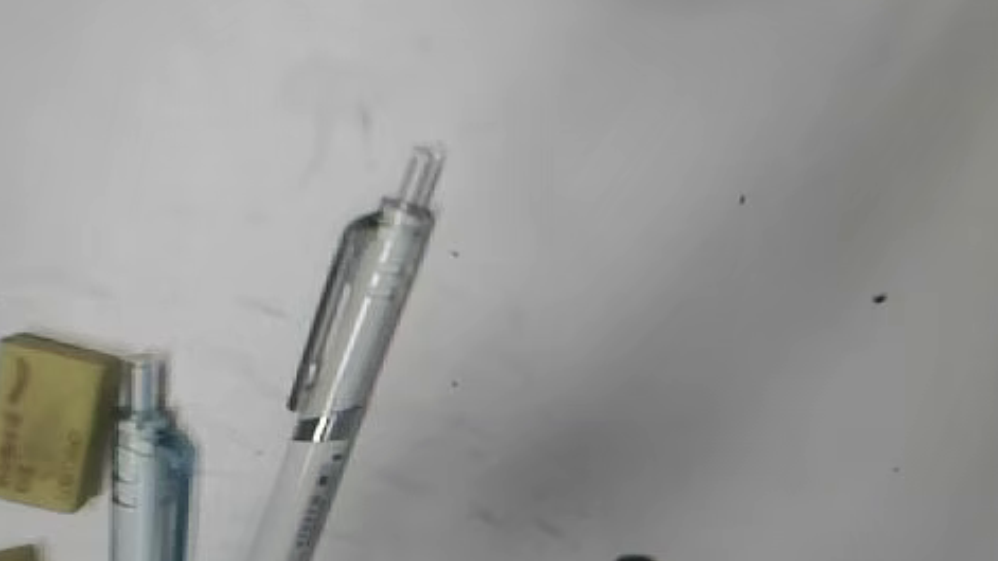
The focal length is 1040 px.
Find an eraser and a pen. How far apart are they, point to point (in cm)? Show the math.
Eraser: pixel (56, 388), depth ≈ 20.2 cm
Pen: pixel (380, 250), depth ≈ 20.5 cm
Difference in the image plane ≈ 6.8 cm
Depth difference = 20.5 - 20.2 = 0.3 cm
Total distance = √(difference in the image plane² + depth difference²) = √(6.8² + 0.3²) = 6.8 cm
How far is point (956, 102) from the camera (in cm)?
20.5
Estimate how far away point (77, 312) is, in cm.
21.1
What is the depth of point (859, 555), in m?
0.222
